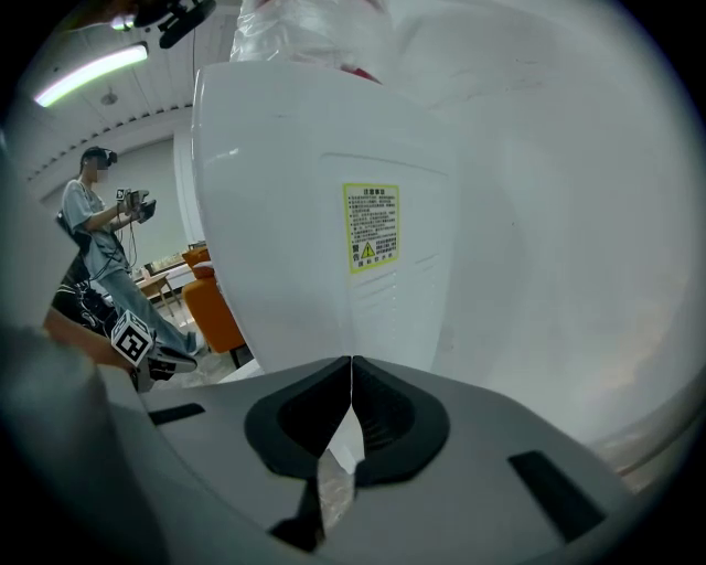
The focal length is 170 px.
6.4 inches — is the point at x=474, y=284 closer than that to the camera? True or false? False
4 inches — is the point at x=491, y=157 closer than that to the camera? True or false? False
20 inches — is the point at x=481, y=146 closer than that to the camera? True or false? True
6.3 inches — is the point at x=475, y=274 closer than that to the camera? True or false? False
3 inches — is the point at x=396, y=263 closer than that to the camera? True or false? False
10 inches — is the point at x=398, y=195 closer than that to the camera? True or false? True
